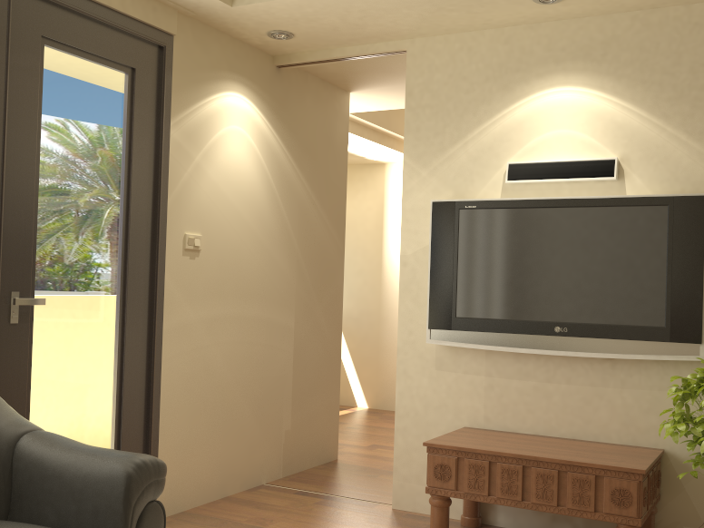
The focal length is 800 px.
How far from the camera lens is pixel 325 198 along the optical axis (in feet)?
18.0

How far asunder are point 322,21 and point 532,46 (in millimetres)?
1104

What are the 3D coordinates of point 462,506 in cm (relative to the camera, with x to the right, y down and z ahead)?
(58, 128, 420)

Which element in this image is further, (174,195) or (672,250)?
(174,195)

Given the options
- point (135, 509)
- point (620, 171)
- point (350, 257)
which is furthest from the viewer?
point (350, 257)

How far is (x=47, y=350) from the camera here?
3.58 metres

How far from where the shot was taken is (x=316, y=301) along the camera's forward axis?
539 centimetres

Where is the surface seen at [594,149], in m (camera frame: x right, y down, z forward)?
(1.20, -0.57, 3.95)

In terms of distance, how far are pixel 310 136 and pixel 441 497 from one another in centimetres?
259

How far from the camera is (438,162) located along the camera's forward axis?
14.3 ft

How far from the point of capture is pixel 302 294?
5.25 meters

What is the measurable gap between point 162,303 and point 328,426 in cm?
189

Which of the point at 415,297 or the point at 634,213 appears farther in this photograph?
the point at 415,297

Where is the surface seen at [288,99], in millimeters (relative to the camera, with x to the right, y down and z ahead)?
(-398, -1030, 5076)

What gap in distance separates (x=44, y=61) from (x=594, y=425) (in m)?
3.04

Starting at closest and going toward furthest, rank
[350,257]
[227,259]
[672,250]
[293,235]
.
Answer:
[672,250]
[227,259]
[293,235]
[350,257]

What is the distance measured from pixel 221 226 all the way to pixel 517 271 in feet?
5.44

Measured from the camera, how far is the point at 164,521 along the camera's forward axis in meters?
2.65

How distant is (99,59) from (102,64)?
1.3 inches

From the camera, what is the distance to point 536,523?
13.1 ft

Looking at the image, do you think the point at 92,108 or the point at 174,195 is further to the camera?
the point at 174,195

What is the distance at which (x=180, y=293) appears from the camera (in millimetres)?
4237

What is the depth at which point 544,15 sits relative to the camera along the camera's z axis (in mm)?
4011
